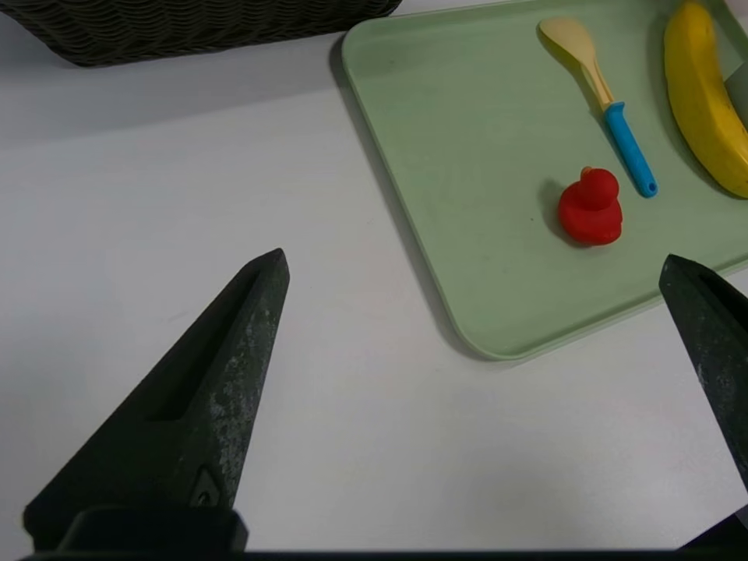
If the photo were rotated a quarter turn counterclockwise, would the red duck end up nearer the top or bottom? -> top
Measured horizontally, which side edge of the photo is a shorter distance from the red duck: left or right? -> right
